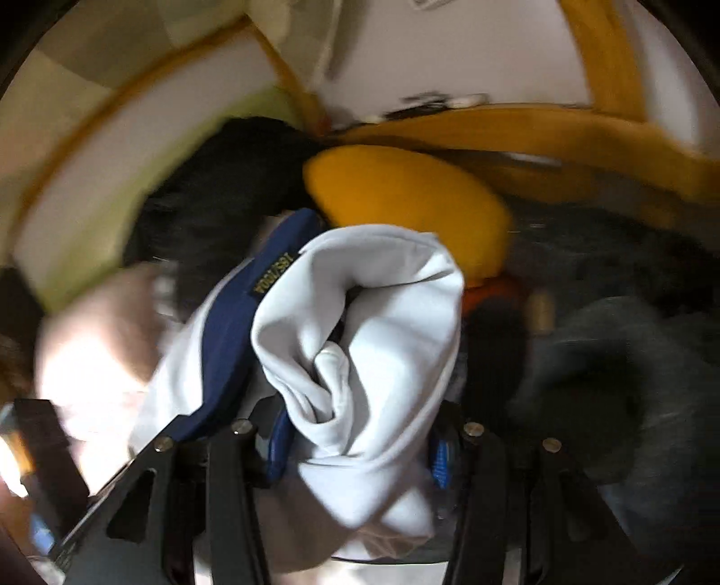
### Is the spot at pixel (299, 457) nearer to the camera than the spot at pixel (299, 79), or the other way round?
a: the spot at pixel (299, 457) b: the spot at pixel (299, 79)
a

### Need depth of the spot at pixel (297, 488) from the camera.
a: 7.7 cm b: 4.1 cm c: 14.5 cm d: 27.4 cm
a

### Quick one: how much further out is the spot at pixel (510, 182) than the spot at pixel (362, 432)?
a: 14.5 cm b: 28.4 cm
b

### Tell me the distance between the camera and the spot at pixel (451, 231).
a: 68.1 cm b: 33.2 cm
b

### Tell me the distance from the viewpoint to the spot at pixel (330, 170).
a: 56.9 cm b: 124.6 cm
a

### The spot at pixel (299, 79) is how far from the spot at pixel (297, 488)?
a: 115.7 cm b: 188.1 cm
a

